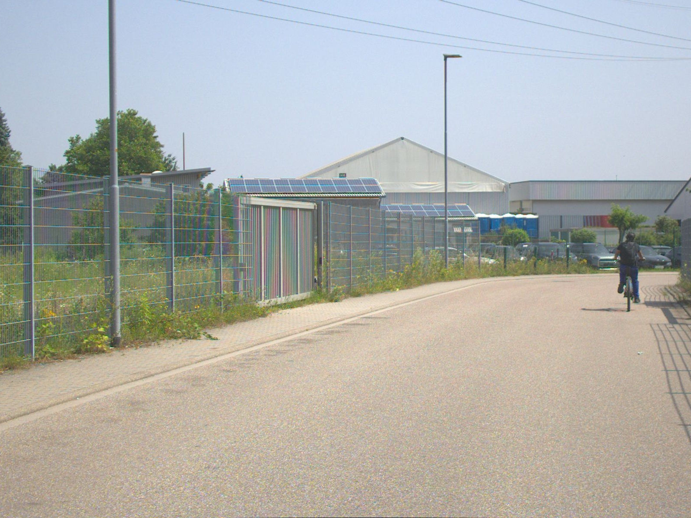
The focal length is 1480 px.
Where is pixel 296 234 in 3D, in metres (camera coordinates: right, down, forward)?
(-0.96, -0.48, 28.92)

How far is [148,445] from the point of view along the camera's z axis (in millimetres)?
10397

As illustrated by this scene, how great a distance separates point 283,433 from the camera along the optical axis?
36.2 ft

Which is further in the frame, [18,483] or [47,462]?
[47,462]

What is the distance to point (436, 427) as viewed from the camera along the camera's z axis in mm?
11520

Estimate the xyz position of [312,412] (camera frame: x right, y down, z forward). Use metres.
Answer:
(-0.28, 1.28, 12.38)

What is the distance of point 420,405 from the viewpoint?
42.8 ft

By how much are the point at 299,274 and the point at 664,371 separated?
517 inches

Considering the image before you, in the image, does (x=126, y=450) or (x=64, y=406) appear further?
(x=64, y=406)

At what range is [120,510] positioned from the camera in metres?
8.06

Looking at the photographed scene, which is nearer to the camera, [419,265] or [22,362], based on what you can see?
[22,362]

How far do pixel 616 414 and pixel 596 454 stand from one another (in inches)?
95.5

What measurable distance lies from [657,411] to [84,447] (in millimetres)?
5265

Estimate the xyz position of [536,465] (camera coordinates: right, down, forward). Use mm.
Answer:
(1265, 1359, 9820)

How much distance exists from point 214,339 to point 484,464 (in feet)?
32.9

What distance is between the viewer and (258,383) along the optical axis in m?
14.5

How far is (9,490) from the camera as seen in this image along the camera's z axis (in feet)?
28.2

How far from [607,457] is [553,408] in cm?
267

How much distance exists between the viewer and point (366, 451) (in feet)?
33.7

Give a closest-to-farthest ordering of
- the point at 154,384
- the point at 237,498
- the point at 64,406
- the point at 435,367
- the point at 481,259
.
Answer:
the point at 237,498 → the point at 64,406 → the point at 154,384 → the point at 435,367 → the point at 481,259

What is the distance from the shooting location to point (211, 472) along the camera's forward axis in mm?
9246

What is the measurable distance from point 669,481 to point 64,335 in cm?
890

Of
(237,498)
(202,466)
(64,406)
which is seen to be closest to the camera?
(237,498)
